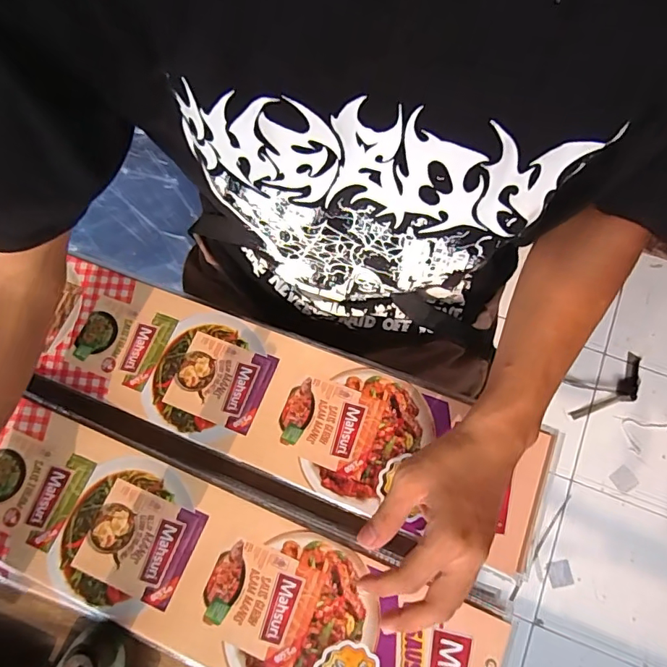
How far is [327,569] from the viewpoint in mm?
401

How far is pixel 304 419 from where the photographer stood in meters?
0.453

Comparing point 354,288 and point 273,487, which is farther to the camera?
point 273,487

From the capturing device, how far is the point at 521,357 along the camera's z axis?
358 mm

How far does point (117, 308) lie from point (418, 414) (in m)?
0.323

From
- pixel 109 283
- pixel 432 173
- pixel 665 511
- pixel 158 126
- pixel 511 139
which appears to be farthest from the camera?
pixel 665 511

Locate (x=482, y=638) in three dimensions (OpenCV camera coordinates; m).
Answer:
(0.118, 0.241, 0.380)

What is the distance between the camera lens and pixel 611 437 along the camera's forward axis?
1162mm

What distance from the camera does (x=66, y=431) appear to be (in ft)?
1.440

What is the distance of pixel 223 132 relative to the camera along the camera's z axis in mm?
255

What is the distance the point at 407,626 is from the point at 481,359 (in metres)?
0.323

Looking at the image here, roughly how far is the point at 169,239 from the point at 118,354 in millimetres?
769

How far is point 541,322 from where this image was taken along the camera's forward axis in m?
0.366

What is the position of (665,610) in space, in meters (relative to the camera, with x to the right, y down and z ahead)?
(0.750, 0.625, 1.083)

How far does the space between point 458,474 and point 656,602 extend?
3.670ft

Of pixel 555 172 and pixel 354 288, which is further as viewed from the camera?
pixel 354 288

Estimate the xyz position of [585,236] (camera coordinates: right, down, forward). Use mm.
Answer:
(191, -73, 363)

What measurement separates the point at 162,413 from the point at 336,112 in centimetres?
33.6

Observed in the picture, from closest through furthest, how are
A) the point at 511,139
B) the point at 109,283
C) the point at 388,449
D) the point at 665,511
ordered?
the point at 511,139, the point at 388,449, the point at 109,283, the point at 665,511

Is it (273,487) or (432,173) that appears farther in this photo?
(273,487)

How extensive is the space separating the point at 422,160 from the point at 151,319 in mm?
348

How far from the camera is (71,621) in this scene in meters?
0.422

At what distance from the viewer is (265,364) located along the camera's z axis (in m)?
0.471
